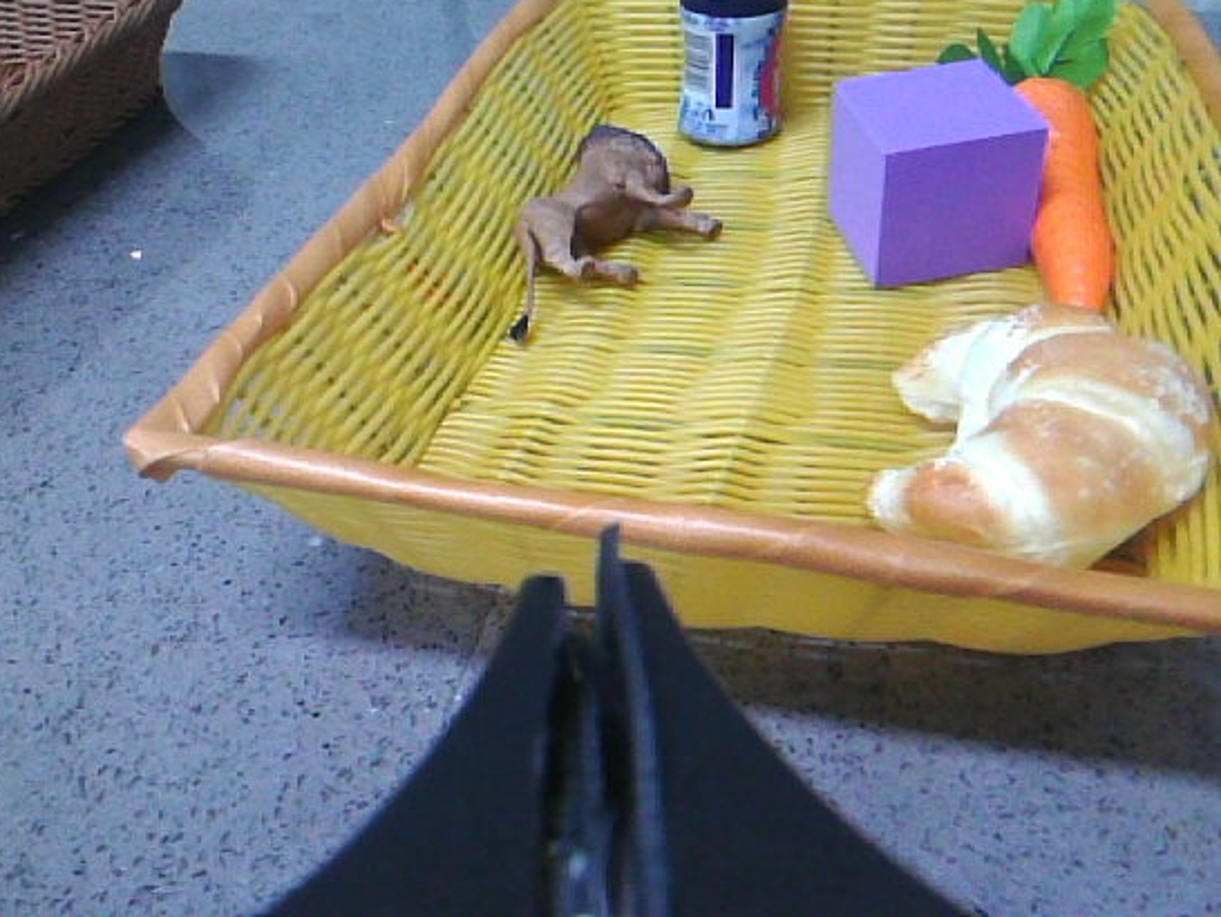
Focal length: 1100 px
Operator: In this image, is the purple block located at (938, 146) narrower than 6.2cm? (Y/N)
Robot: N
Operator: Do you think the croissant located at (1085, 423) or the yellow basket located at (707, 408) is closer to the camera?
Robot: The croissant
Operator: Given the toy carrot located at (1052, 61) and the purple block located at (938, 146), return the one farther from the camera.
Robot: The toy carrot
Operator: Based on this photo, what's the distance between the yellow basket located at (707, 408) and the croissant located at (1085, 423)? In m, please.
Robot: 0.12m
